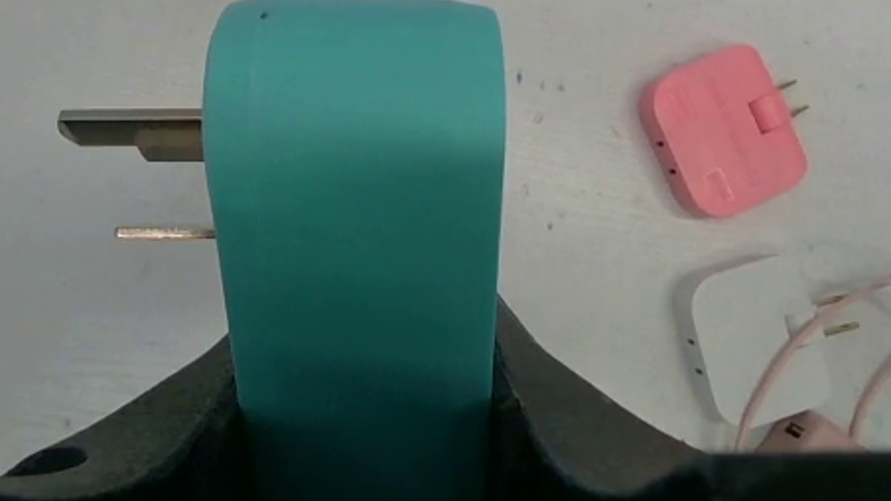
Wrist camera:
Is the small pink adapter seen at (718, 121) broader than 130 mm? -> No
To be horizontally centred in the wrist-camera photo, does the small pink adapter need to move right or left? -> Left
